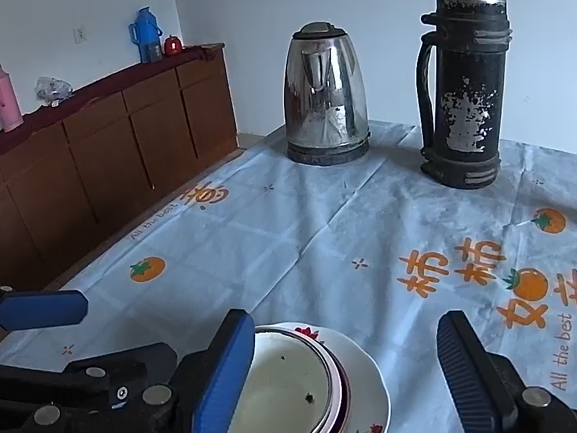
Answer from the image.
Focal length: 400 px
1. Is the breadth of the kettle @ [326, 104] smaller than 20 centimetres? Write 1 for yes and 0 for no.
1
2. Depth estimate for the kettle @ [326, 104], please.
68.4 centimetres
